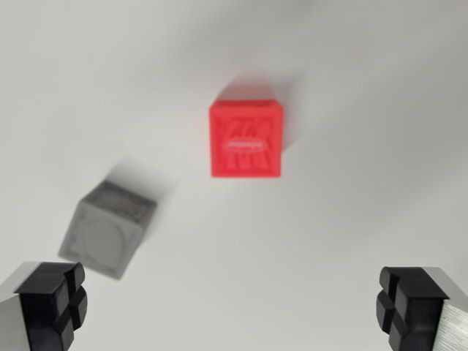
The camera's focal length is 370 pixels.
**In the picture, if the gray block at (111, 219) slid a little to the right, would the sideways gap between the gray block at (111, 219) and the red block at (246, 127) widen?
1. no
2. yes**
1

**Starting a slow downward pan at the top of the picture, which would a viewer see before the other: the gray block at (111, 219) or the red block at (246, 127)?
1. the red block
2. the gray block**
1

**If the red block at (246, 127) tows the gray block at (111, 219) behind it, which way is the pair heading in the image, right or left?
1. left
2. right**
2

